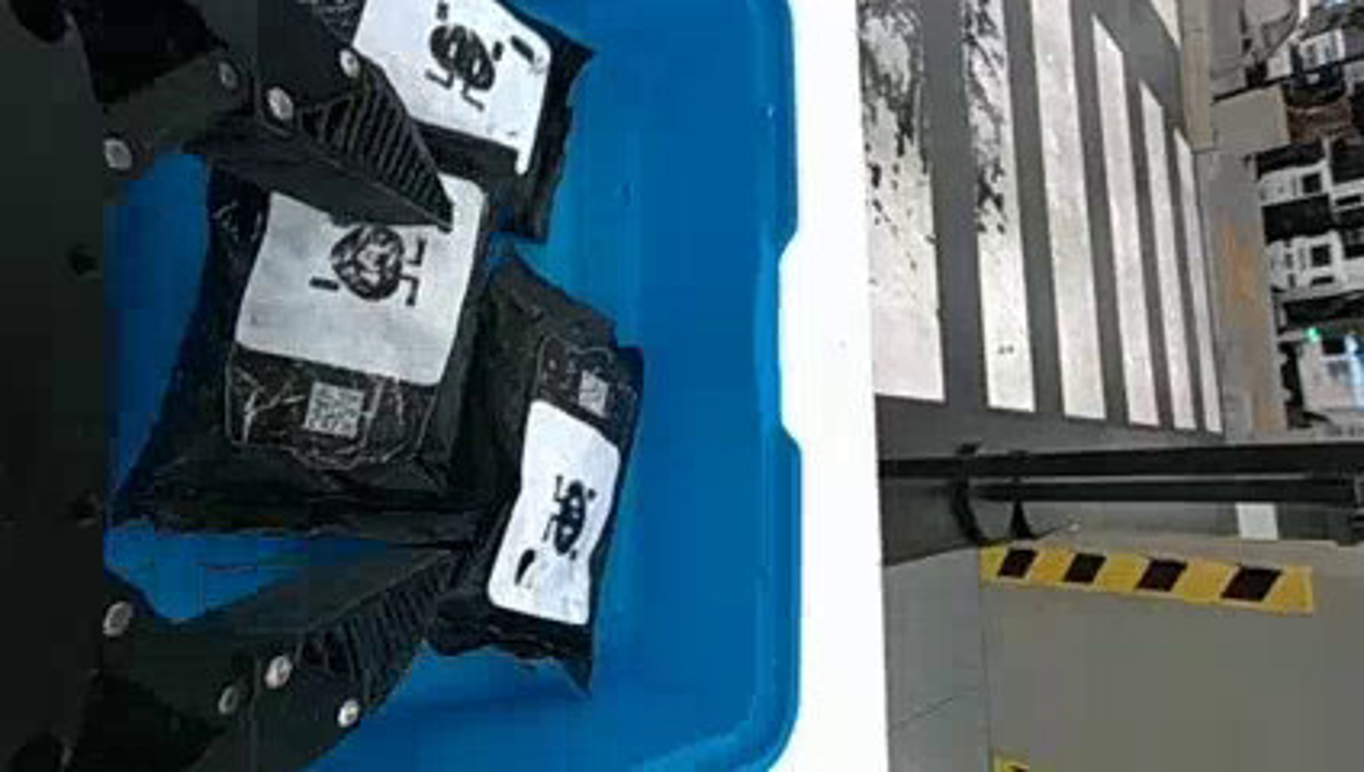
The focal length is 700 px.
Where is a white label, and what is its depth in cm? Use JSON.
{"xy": [571, 458], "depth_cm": 24.2}
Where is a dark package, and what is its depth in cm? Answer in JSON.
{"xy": [554, 381], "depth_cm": 23.8}
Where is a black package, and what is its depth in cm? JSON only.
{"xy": [480, 65], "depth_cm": 22.3}
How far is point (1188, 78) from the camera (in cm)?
510.6
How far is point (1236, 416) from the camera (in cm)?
500.4
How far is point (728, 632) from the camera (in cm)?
26.6
